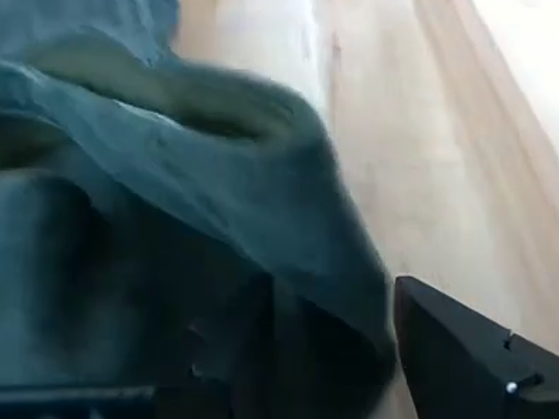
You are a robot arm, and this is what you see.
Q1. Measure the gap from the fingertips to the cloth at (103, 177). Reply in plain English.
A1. The gap between the jaw tips and the cloth at (103, 177) is about 3.1 in.

